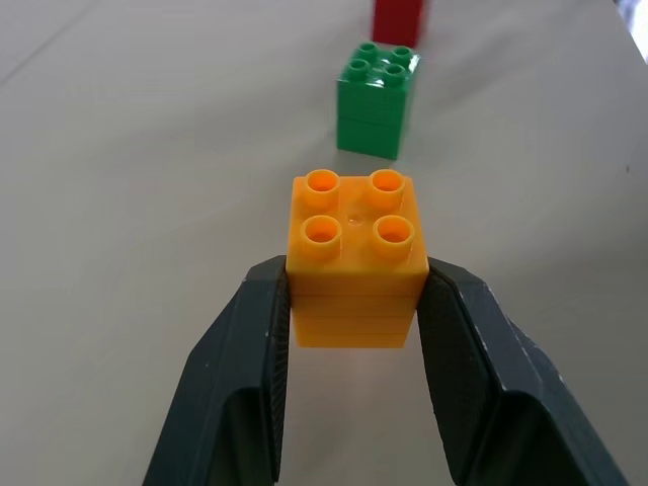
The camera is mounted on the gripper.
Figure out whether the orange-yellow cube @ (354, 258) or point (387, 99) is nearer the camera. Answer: Should be the orange-yellow cube @ (354, 258).
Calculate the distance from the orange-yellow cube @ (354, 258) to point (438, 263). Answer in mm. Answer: 20 mm
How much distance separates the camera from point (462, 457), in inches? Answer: Approximately 2.7 in.
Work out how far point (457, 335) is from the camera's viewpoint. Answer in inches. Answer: It's roughly 2.8 in from the lens.
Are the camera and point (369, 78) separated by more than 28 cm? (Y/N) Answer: N
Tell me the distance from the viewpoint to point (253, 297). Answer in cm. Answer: Looks like 7.7 cm.
